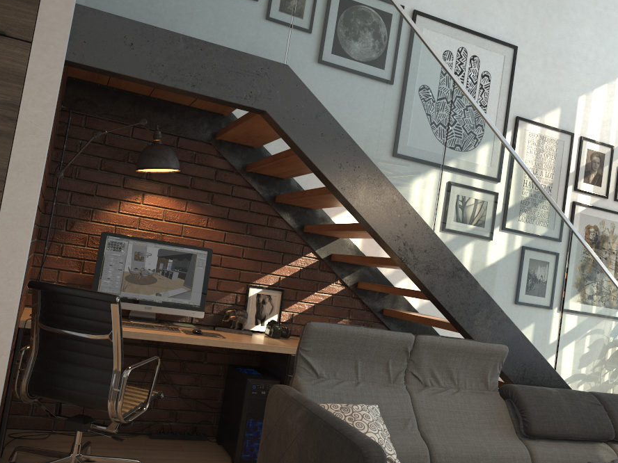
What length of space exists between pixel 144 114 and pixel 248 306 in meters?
1.49

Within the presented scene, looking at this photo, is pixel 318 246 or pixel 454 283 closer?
pixel 454 283

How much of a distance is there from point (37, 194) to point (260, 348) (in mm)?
1685

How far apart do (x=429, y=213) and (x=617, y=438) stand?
67.2 inches

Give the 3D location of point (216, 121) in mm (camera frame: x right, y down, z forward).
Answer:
(-643, -763, 4272)

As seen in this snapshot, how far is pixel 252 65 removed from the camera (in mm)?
3128

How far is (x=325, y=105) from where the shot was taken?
3330 mm

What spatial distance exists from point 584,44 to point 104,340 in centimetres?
491

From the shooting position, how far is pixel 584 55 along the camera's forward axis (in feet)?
18.3

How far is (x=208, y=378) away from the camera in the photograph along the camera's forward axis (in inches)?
165

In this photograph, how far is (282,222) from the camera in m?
4.47

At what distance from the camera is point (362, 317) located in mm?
4710

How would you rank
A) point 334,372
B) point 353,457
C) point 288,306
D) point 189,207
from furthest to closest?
point 288,306 → point 189,207 → point 334,372 → point 353,457

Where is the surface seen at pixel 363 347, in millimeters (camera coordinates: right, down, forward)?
(285, 608, 3218)

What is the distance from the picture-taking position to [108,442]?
151 inches

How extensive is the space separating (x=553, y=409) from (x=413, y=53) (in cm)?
217

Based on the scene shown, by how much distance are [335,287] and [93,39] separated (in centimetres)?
251

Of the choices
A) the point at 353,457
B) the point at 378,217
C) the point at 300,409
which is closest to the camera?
the point at 353,457

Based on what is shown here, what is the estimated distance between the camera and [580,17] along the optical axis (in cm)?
557

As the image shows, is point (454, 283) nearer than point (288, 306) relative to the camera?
Yes

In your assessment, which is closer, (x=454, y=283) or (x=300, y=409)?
(x=300, y=409)

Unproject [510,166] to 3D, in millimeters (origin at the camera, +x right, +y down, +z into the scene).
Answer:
(1246, -403, 3808)

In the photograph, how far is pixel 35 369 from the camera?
2.97m
